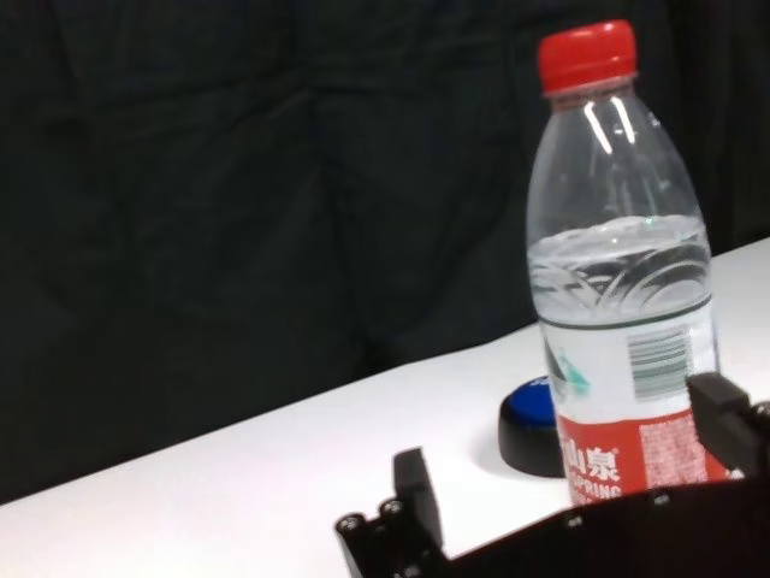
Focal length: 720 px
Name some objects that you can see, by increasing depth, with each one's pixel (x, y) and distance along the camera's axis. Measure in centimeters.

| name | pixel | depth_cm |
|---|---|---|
| clear plastic water bottle | [619, 251] | 24.4 |
| blue and black button | [527, 432] | 41.0 |
| black curtain | [213, 214] | 55.5 |

